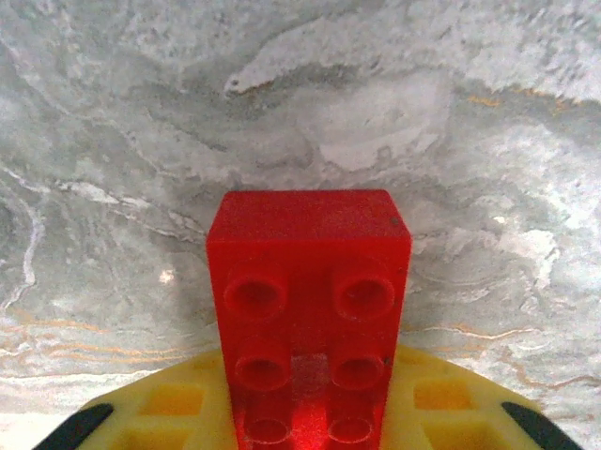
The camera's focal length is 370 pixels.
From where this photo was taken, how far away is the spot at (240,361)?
6.5 centimeters.
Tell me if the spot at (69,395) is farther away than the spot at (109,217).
Yes.
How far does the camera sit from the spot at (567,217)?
7.5 centimeters.
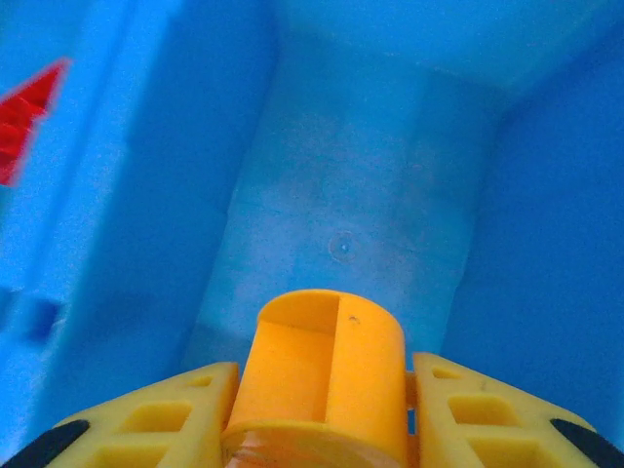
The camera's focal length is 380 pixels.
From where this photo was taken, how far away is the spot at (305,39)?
20.8 centimeters.
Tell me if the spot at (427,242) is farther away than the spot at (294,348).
Yes.
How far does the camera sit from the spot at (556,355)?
11.6 centimeters.
